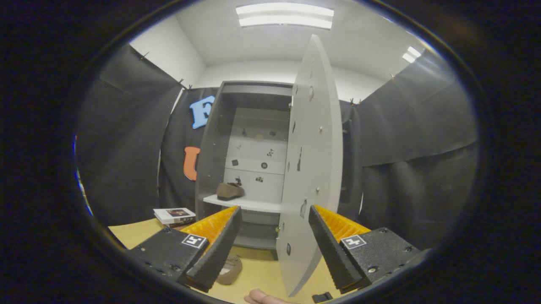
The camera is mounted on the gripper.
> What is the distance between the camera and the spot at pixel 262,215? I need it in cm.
71.4 cm
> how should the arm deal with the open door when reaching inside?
Keep clear of its edge, don't bump it
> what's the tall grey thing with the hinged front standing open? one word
Cabinet
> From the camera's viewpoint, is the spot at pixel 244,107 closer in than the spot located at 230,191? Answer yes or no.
no
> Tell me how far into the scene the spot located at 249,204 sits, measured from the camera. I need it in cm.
58.1 cm
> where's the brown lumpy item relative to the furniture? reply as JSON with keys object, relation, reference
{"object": "brown lumpy item", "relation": "on", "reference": "shelf inside the cabinet"}
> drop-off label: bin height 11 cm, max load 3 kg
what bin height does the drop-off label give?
11 cm
